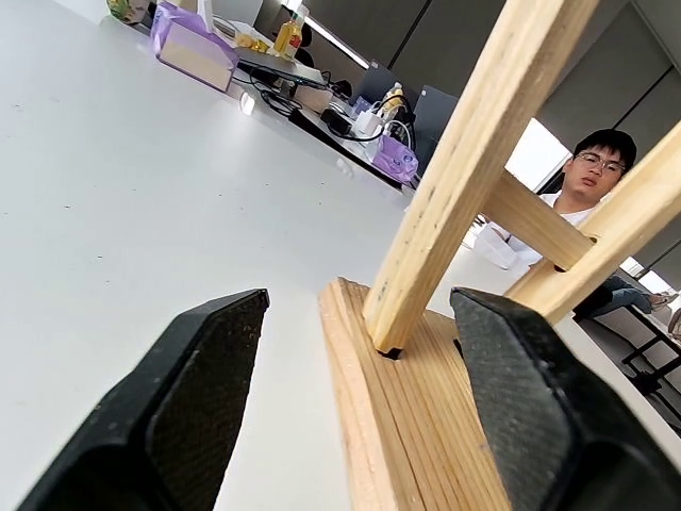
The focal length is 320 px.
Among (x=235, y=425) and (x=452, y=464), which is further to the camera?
(x=452, y=464)

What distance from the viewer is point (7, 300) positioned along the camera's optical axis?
12.0 cm

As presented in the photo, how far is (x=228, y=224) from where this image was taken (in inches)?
9.50

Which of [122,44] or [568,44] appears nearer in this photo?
[568,44]

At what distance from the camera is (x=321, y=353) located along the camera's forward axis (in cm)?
19.5

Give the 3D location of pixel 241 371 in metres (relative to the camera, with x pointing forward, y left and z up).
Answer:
(0.081, 0.028, -0.024)

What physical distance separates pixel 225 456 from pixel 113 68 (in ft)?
1.40

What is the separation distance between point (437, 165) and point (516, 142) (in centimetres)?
3.7

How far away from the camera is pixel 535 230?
192 mm

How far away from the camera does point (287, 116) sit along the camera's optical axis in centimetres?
63.3

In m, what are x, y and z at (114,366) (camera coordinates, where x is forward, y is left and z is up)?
(0.125, 0.092, -0.035)

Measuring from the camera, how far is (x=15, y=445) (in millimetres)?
94

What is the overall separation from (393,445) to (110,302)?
14.1 cm

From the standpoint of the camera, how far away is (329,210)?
382 millimetres

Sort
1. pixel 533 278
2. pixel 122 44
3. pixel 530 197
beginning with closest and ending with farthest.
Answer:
1. pixel 530 197
2. pixel 533 278
3. pixel 122 44

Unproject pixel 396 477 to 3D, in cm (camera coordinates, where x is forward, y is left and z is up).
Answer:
(13.5, -1.8, -8.3)

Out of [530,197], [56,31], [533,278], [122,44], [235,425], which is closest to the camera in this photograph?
[235,425]

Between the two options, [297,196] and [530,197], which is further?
[297,196]

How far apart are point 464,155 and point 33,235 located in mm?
201

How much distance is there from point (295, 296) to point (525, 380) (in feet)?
0.58

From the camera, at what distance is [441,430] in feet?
0.57

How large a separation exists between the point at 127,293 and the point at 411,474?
15.3cm

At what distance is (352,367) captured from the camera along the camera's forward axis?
6.89 inches
